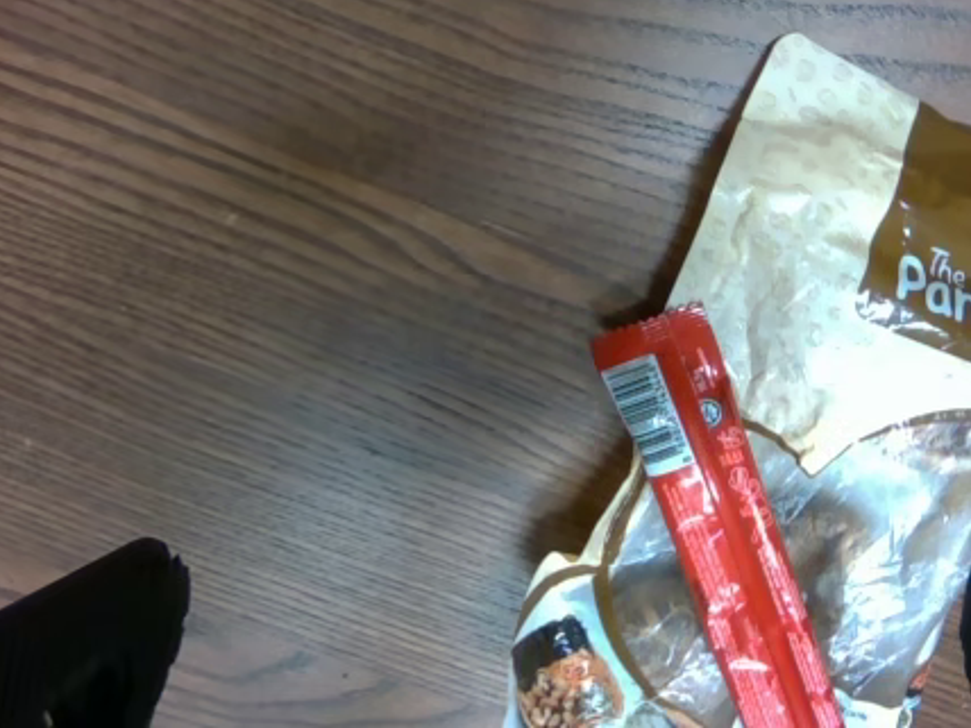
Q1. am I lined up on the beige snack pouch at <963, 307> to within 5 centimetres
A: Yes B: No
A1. B: No

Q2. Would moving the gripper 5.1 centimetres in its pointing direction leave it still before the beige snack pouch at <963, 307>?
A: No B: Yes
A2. B: Yes

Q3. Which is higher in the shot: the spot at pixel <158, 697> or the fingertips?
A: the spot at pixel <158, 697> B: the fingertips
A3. B: the fingertips

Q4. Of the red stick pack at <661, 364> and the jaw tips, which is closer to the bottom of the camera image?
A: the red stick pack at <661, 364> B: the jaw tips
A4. B: the jaw tips

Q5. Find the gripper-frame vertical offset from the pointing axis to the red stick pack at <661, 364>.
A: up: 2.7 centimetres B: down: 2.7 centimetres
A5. B: down: 2.7 centimetres

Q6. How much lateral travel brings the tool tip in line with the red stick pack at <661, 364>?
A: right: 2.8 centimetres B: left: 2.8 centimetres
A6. A: right: 2.8 centimetres

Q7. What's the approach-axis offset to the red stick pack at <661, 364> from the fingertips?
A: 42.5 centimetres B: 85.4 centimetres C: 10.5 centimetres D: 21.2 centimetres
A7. C: 10.5 centimetres

